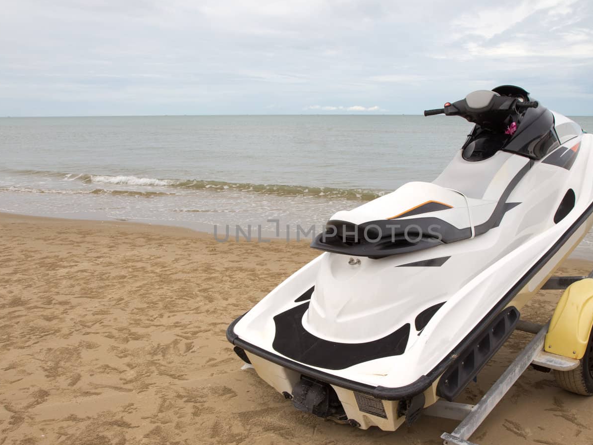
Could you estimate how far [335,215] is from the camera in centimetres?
301

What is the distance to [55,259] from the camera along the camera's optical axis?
7.14 meters

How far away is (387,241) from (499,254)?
2.40ft

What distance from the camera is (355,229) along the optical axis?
288 cm

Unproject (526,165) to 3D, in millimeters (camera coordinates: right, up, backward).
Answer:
(1509, 375, -3364)

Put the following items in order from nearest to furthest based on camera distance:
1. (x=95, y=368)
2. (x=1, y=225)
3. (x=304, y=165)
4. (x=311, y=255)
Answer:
(x=95, y=368), (x=311, y=255), (x=1, y=225), (x=304, y=165)

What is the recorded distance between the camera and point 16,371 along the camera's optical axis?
3.95 metres

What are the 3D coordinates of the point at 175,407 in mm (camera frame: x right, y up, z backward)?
(-780, -1193, -3409)

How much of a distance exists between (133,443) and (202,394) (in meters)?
0.63

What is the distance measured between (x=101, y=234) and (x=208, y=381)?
6003 millimetres

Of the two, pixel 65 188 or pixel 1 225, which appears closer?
pixel 1 225

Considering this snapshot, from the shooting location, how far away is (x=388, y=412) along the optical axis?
247cm

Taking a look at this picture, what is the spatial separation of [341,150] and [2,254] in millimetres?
24077

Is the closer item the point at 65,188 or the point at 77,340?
the point at 77,340

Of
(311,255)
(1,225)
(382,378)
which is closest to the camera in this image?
(382,378)

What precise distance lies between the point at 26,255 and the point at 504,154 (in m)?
6.52

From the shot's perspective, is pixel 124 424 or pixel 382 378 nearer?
pixel 382 378

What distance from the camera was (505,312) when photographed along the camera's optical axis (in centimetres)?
285

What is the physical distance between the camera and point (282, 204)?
13.2 m

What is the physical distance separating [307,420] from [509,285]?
1.44m

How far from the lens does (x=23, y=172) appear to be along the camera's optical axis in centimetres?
2151

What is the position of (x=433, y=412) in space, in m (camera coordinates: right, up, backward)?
(0.78, -1.09, -2.95)

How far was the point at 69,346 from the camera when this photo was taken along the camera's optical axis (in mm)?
4361
